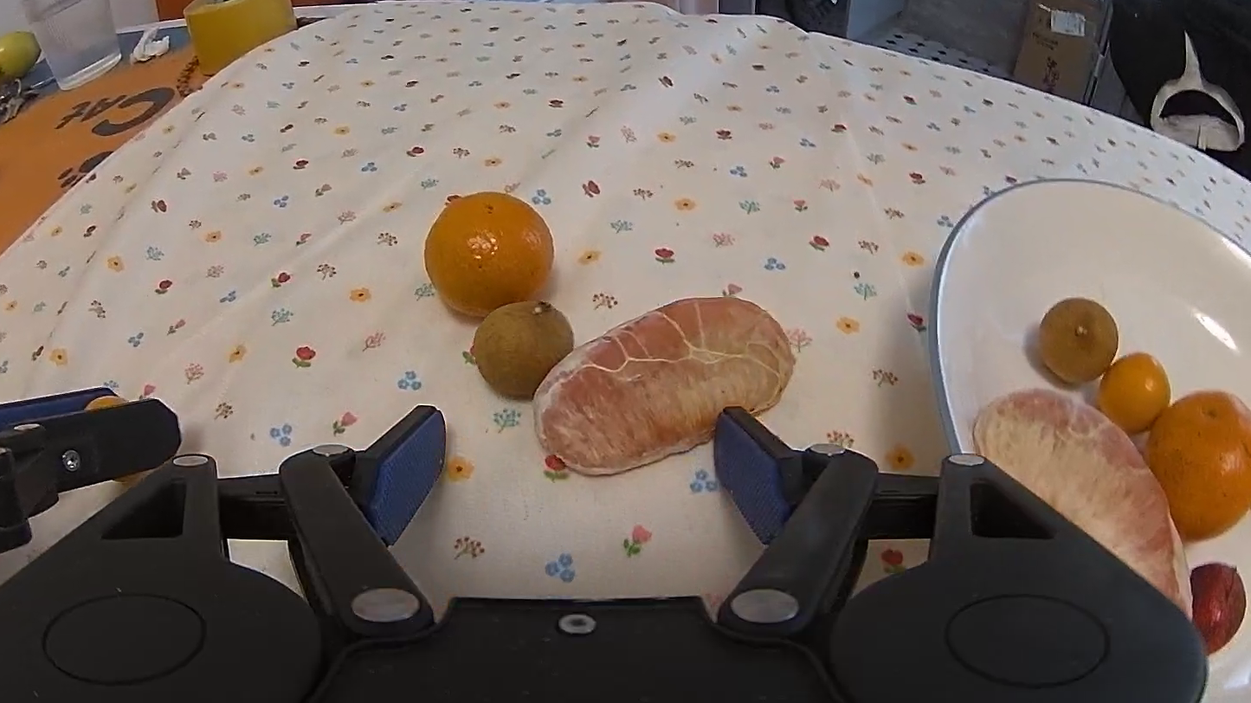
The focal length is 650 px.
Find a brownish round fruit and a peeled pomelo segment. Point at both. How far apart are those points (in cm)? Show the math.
Brownish round fruit: at (522, 347), depth: about 16.6 cm
Peeled pomelo segment: at (661, 383), depth: about 15.5 cm
Gap in the image plane: about 3.6 cm
Depth gap = 16.6 - 15.5 = 1.1 cm
Distance = sqrt(gap in the image plane^2 + depth gap^2) = sqrt(3.6^2 + 1.1^2) = 3.8 cm
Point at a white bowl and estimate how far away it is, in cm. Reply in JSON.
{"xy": [1078, 229], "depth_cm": 17.4}
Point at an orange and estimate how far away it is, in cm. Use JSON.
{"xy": [486, 251], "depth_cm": 18.4}
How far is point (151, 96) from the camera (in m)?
0.379
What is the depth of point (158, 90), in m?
0.384
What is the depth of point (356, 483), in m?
0.097
